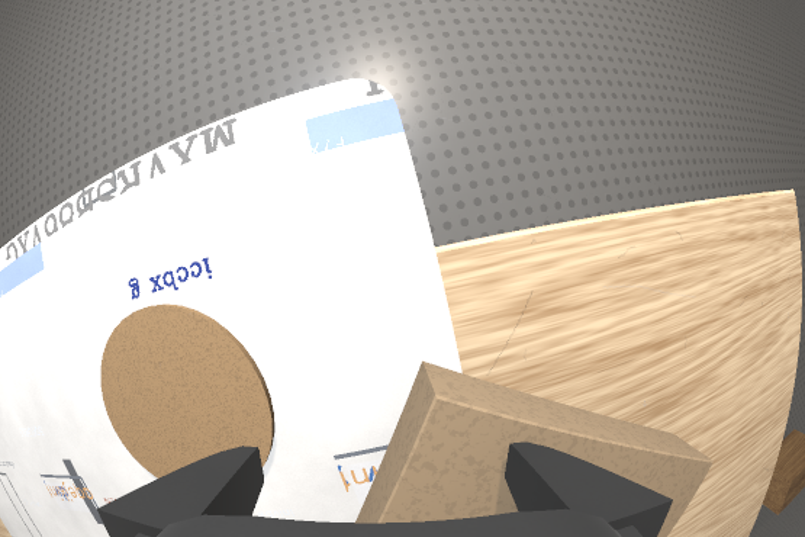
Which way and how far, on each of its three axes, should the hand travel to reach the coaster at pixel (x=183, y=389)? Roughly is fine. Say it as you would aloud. Left: nine centimetres, up: one centimetre, forward: four centimetres.
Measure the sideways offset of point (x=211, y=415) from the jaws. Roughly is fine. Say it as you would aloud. Left: seven centimetres.
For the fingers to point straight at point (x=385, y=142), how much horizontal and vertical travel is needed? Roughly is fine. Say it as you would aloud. Right: zero centimetres, up: eleven centimetres.
